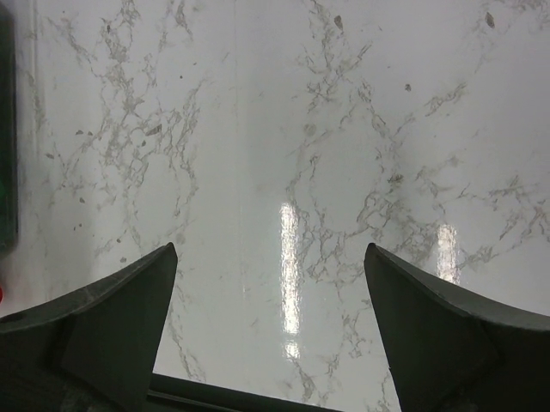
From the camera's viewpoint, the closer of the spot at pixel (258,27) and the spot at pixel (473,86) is the spot at pixel (473,86).
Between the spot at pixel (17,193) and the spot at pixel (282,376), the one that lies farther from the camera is the spot at pixel (17,193).
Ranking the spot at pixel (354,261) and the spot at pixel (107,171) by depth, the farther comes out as the spot at pixel (107,171).
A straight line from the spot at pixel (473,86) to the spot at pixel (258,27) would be 217 mm long.
